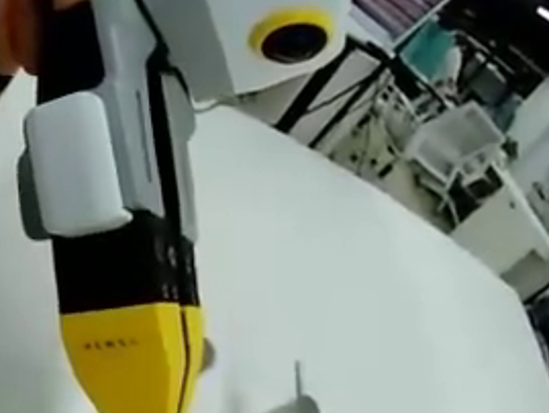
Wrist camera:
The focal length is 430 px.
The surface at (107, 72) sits 9.3 centimeters from the camera.
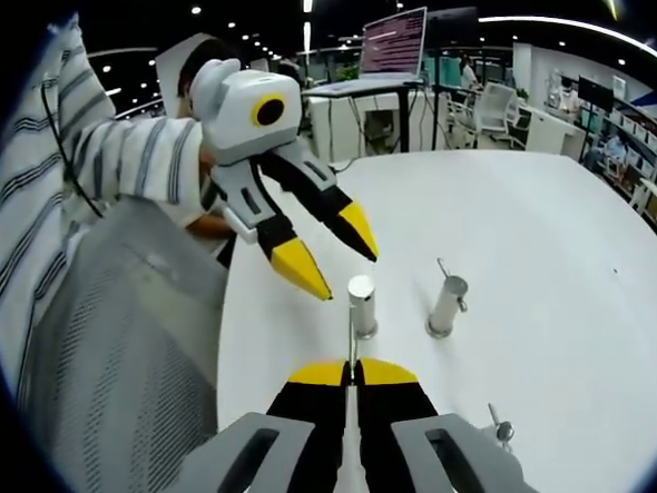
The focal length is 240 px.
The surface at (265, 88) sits 12.9 centimeters from the camera.
